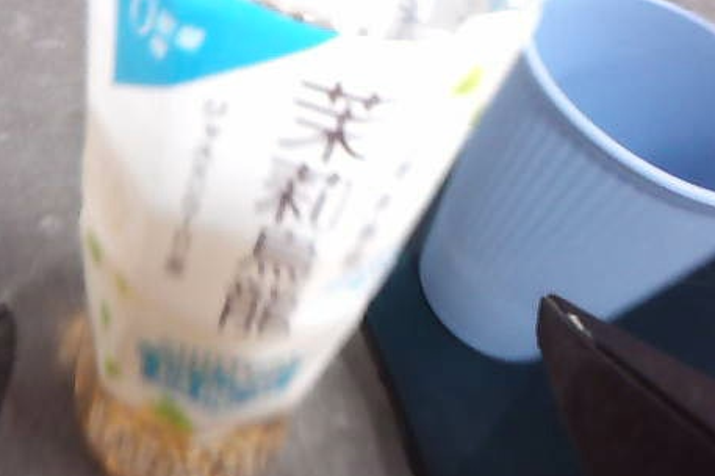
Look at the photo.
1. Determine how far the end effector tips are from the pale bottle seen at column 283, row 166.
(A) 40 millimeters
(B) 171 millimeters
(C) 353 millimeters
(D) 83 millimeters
A
